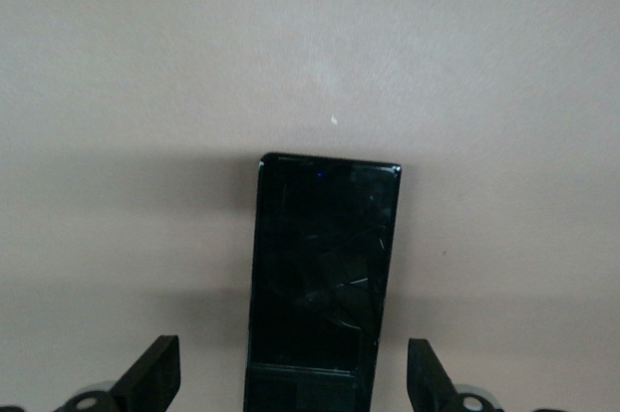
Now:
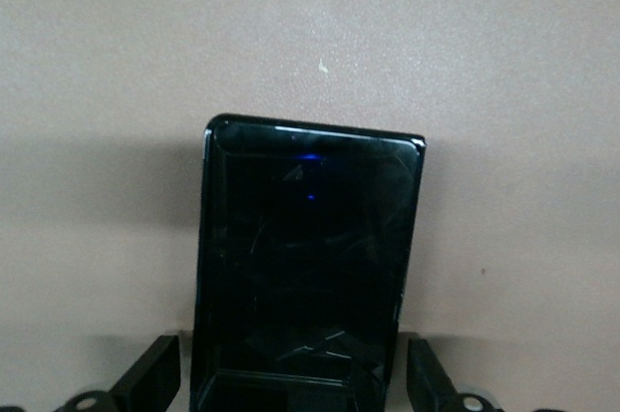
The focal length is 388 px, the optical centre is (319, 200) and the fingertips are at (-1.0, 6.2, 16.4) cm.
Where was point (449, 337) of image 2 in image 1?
[421, 300]
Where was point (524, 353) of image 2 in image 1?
[475, 310]
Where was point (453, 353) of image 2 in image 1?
[424, 311]
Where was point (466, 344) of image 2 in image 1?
[434, 305]
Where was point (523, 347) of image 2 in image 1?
[474, 306]
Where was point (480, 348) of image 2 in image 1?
[444, 308]
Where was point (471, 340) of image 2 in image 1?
[438, 302]
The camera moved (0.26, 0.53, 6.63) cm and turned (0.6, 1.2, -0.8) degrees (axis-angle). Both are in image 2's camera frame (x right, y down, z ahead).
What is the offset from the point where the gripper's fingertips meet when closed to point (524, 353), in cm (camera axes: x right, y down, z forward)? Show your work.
Match in image 1: (475, 310)
Lens distortion: small
Without the rotation = (475, 310) rotated by (-0.6, -1.2, 0.8) degrees = (465, 316)
Disparity in x = 465 - 524 = -59 px
Pixels from centre = 465 - 319 = 146 px
Depth = (focal length * move right - pixels from centre * move ahead) / disparity = (388 * 0.26 - 146 * 6.63) / (-59) = (100.88 - 967.98) / (-59) = -867.1 / (-59) = 14.7 cm
Right of the camera ≈ 7.9 cm
Down from the camera ≈ 5.9 cm
Offset = (right, down, depth) - fingertips = (7.9, 5.9, 14.7) - (-1.0, 6.2, 16.4) = (8.9, -0.3, -1.7) cm
Would closing now pinch that exact spot? no
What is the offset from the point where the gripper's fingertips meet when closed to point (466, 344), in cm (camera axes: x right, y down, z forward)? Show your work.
Match in image 1: (434, 305)
Lens distortion: small
Without the rotation = (434, 305) rotated by (-0.6, -1.2, 0.8) degrees = (424, 310)
Disparity in x = 424 - 466 = -42 px
Pixels from centre = 424 - 319 = 105 px
Depth = (focal length * move right - pixels from centre * move ahead) / disparity = (388 * 0.26 - 105 * 6.63) / (-42) = (100.88 - 696.15) / (-42) = -595.27 / (-42) = 14.2 cm
Right of the camera = (x - centre x) * depth / focal length = (466 - 319) * 14.2 / 388 = 5.4 cm
Down from the camera = (y - centre y) * depth / focal length = (344 - 200) * 14.2 / 388 = 5.3 cm
Offset = (right, down, depth) - fingertips = (5.4, 5.3, 14.2) - (-1.0, 6.2, 16.4) = (6.4, -0.9, -2.2) cm
Would closing now pinch that exact spot? no
